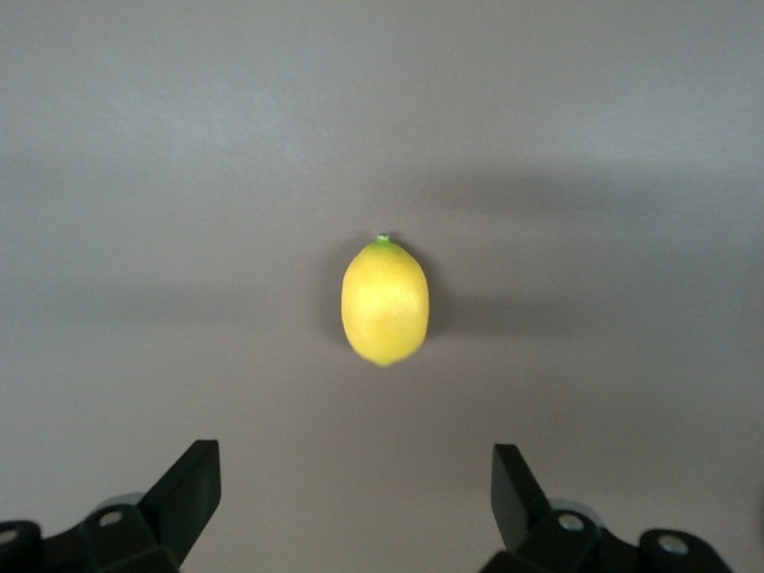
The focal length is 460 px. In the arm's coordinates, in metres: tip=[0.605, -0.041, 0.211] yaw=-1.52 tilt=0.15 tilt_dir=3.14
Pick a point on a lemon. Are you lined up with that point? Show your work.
Lemon: pixel (386, 297)
Spot straight below the gripper: (372, 329)
Error right in the picture ≈ 0.010 m
Error up in the picture ≈ 0.023 m
Picture right, in the arm's axes = (cos(yaw), sin(yaw)) = (cos(-1.52), sin(-1.52)) = (0.051, -0.999)
Picture up, in the arm's axes = (-sin(yaw), cos(yaw)) = (0.999, 0.051)
Move = error right * picture right + error up * picture up = 0.010 * (0.051, -0.999) + 0.023 * (0.999, 0.051) = (0.023, -0.009) m
New position = tip + move = (0.605, -0.041) + (0.023, -0.009) = (0.628, -0.050) m
Distance to move = sqrt(0.023^2 + (-0.009)^2) = 0.025 m
Lined up (within 0.02 m)? 0.025 >= 0.02, so no
